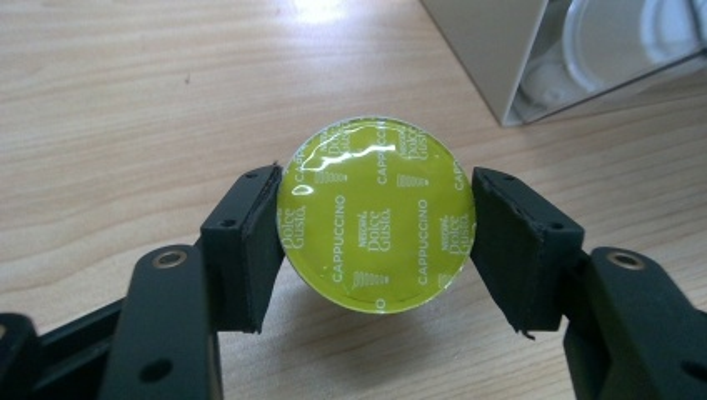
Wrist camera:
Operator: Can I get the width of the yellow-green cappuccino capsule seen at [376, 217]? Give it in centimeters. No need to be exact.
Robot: 5
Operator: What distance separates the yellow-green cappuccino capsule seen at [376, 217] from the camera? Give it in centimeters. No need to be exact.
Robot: 9
